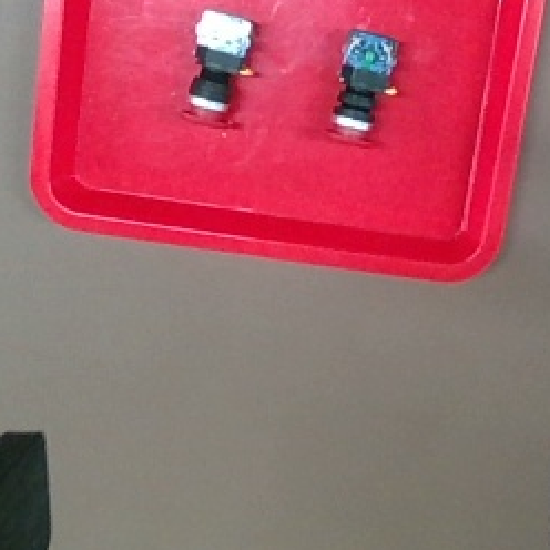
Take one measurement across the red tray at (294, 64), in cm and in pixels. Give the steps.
Actual span ≈ 32.9 cm
Endpoints: (46, 29), (527, 98)
Span in the image = √((527 − 46)² + (98 − 29)²) = 486 px
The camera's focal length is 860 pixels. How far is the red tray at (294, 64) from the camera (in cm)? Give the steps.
Depth = focal length × actual span / span in the image = 860 × 32.9 / 486 = 58.2 cm
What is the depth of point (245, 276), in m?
0.639
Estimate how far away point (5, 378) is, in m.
0.650
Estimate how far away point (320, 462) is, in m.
0.666
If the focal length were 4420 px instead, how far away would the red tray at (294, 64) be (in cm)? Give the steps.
Depth = focal length × actual span / span in the image = 4420 × 32.9 / 486 = 299.2 cm
